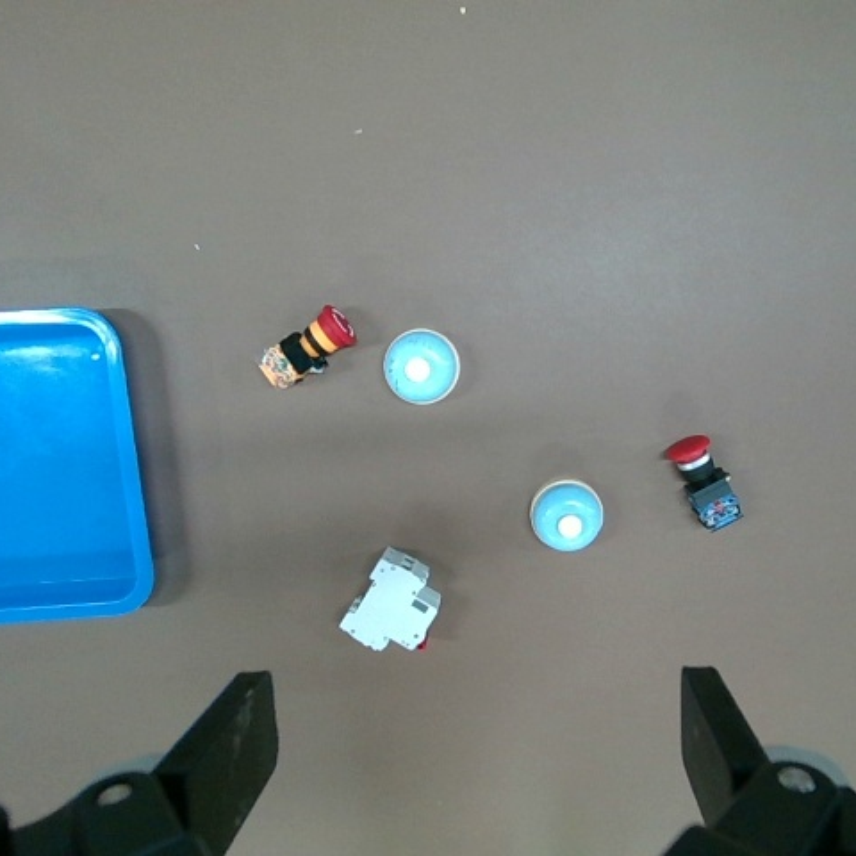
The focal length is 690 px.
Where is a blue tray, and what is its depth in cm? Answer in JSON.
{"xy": [49, 543], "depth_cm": 61.0}
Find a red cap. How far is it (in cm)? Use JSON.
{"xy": [334, 325], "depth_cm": 55.8}
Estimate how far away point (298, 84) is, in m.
0.562
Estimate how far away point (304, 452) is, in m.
0.606
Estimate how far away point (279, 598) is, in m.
0.625
